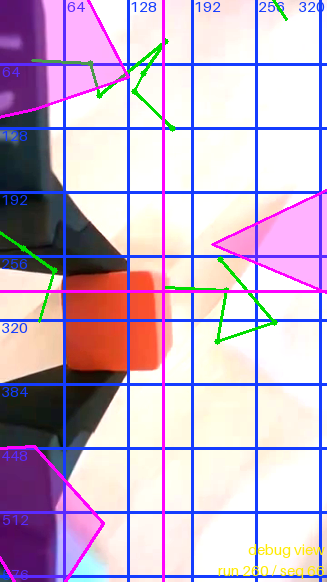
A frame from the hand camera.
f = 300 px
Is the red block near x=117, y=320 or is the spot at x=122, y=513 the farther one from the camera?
spot at x=122, y=513

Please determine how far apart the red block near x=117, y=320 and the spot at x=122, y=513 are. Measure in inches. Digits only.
7

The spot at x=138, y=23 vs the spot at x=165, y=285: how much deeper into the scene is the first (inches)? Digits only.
6

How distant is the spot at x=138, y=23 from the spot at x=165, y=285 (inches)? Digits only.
12

